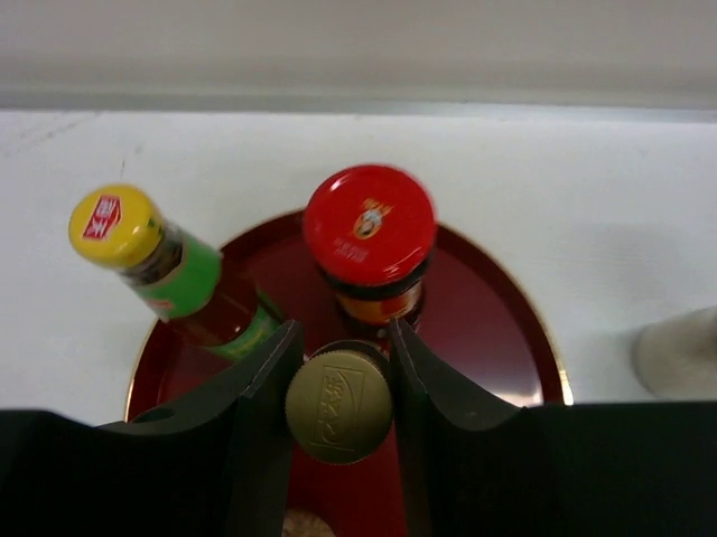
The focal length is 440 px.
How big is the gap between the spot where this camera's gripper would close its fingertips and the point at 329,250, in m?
0.070

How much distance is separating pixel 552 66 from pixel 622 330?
0.229 m

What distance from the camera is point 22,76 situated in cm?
45.2

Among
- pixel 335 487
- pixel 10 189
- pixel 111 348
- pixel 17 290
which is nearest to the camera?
pixel 335 487

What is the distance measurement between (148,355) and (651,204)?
16.28 inches

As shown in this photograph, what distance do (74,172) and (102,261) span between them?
1.070 ft

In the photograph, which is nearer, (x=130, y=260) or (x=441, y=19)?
(x=130, y=260)

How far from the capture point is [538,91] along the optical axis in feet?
1.329

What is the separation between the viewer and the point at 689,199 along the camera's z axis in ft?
1.169

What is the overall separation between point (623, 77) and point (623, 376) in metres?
0.258

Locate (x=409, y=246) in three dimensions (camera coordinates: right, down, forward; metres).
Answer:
(0.023, -0.012, 0.210)

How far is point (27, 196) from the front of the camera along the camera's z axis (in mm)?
414

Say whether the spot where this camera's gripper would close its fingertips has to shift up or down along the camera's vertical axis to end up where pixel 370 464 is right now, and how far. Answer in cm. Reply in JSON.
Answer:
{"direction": "down", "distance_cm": 11.2}

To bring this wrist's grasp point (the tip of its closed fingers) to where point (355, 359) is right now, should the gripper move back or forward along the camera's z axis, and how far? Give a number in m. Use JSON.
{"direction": "back", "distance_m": 0.045}

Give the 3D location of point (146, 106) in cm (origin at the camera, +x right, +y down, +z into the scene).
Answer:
(-21.8, -16.9, 44.4)

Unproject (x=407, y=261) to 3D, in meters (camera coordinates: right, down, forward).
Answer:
(0.022, -0.005, 0.209)

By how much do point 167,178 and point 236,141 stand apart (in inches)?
2.87

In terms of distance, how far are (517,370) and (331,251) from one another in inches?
7.08

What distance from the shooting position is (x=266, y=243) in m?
0.360

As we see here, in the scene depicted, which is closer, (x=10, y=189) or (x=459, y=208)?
(x=459, y=208)

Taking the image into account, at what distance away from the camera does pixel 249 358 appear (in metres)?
0.106

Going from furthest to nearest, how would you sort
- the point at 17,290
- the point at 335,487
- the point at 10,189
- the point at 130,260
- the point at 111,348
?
1. the point at 10,189
2. the point at 17,290
3. the point at 111,348
4. the point at 335,487
5. the point at 130,260

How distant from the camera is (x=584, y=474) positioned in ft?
0.100

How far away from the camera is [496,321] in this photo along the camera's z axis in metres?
0.327

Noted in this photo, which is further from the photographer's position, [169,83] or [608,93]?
[169,83]

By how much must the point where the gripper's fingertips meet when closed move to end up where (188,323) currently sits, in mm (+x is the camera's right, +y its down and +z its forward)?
(-82, 7, 73)

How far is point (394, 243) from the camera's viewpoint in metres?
0.210
